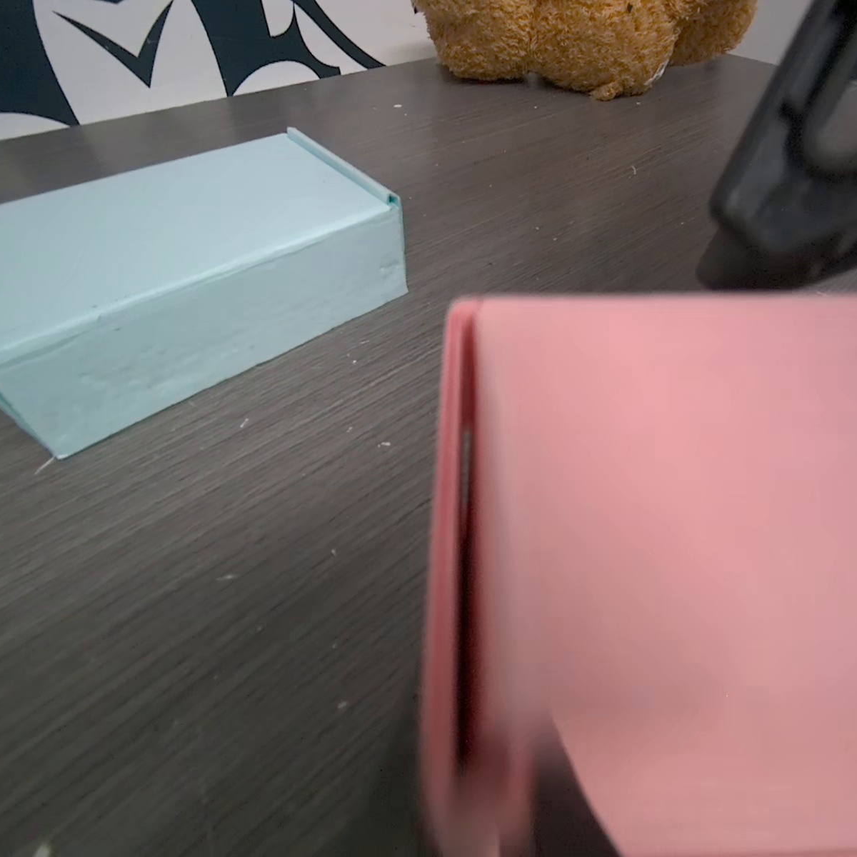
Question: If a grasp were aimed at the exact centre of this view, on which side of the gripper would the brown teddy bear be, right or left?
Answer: right

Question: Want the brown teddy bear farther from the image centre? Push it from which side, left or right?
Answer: left

